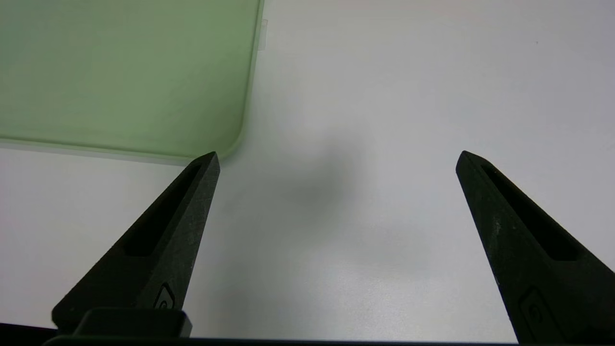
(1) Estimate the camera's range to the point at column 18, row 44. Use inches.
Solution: 11.0 in
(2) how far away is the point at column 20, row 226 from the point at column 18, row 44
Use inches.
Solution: 6.4 in
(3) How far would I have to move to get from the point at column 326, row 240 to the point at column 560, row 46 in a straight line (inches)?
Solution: 10.8 in
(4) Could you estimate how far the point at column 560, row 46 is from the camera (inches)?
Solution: 11.0 in
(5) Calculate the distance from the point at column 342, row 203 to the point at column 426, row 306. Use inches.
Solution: 4.1 in
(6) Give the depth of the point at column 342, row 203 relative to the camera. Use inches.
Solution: 10.2 in
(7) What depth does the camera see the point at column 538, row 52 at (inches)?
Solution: 11.0 in
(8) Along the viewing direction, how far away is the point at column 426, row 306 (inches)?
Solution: 9.6 in
